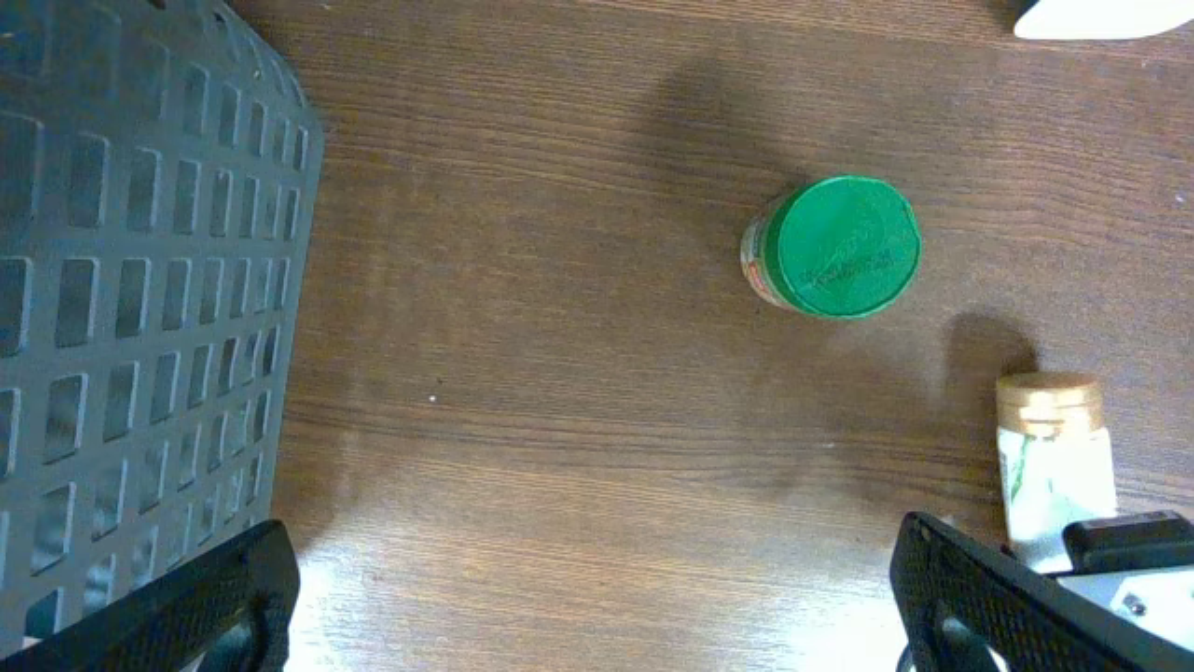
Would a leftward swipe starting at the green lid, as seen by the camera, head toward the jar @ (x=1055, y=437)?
No.
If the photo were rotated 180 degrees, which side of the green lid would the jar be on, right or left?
Left.
